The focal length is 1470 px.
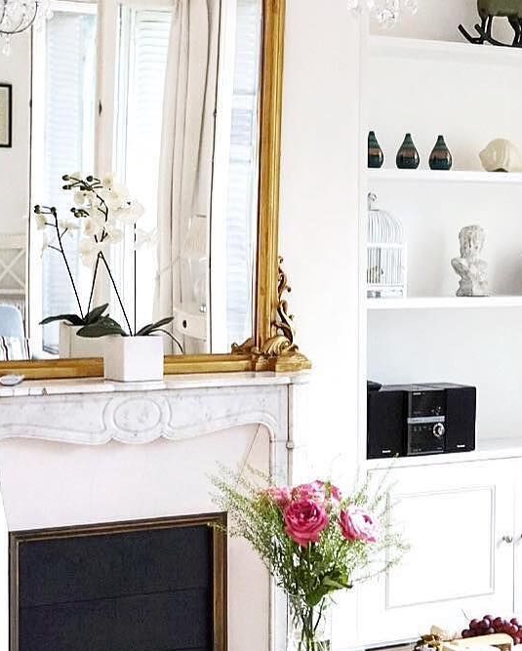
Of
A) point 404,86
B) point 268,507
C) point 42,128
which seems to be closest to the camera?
point 268,507

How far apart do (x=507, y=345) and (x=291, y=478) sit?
1.35m

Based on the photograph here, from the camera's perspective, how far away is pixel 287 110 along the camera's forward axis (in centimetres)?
476

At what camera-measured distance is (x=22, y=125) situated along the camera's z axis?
4326 millimetres

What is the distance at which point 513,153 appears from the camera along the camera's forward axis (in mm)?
5346

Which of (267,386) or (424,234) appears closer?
(267,386)

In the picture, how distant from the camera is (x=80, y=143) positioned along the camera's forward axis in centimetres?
440

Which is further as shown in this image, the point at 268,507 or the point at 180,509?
the point at 180,509

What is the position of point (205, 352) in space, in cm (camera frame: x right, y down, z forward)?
(-17, 9, 464)

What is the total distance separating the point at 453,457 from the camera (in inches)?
201

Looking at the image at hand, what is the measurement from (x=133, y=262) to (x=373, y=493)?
3.96 ft

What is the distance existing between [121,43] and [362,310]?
1206mm

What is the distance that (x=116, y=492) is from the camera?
4458mm

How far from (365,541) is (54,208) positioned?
5.36 ft

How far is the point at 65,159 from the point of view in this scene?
14.4 feet

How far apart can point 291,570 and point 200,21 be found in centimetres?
201

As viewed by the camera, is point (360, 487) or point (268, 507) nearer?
point (268, 507)

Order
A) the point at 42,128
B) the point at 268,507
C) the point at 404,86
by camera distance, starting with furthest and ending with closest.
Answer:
the point at 404,86 > the point at 42,128 > the point at 268,507

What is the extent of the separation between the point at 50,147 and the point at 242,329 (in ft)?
2.79

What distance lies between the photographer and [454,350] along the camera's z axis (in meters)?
5.50

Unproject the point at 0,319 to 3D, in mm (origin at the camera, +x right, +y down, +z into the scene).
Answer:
(-759, -17, 4326)

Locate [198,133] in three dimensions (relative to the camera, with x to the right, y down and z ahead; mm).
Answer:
(-194, -599, 4582)

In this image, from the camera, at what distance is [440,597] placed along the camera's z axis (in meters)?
5.13
